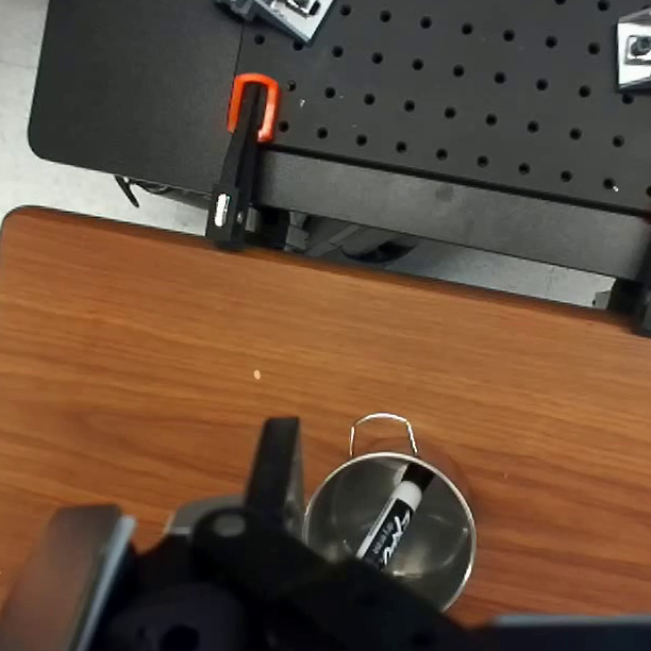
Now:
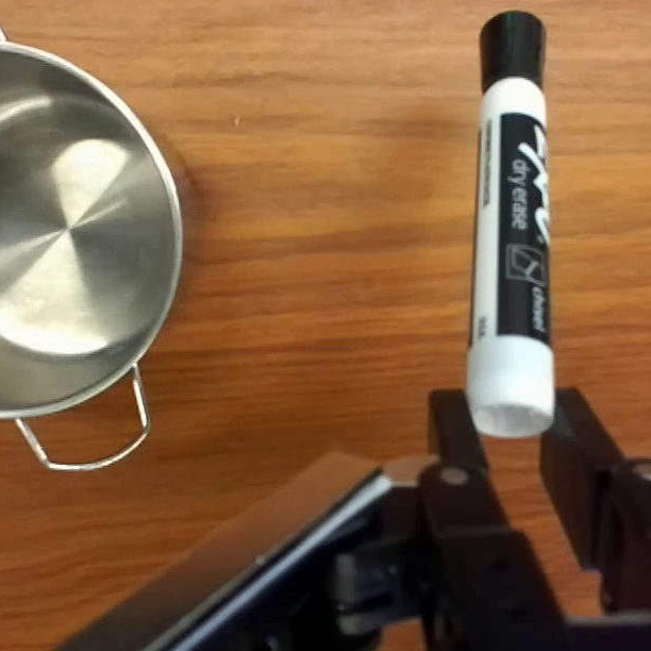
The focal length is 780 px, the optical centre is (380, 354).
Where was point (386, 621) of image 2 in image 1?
on the gripper
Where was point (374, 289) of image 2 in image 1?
[559, 585]
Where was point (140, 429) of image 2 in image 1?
hidden
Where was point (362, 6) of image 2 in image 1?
[589, 435]
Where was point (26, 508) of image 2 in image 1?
hidden
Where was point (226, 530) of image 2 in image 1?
on the gripper
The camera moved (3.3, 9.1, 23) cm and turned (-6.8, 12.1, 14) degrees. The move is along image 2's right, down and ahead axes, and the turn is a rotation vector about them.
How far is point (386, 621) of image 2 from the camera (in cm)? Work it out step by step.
Match in image 1: it moves with the camera, so can't triangulate
Estimated depth ≈ 12.4 cm
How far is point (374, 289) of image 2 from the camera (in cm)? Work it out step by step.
Match in image 1: (559, 585)
Lens distortion: small
Without the rotation = (559, 585) rotated by (6.8, -12.1, -14) degrees = (427, 455)
Disparity in y = 455 - 289 = 166 px
Pixels from centre = 455 - 354 = 101 px
Depth = (focal length * move down - pixels from centre * move ahead) / disparity = (780 * 9.1 - 101 * 23) / 166 = (7098 - 2323) / 166 = 4775 / 166 = 28.8 cm
